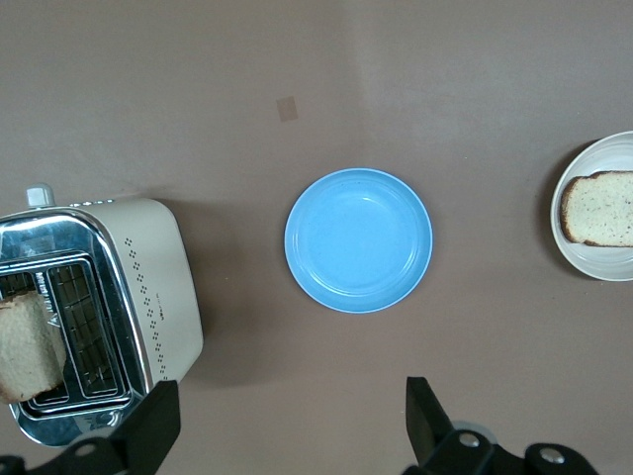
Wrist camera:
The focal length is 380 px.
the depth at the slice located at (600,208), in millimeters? 507 mm
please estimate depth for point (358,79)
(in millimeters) 503 mm
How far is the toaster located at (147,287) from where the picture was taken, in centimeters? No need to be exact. 41 cm
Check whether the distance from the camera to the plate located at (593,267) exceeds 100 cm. Nope
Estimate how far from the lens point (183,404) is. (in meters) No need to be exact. 0.59 m
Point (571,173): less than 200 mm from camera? Nope
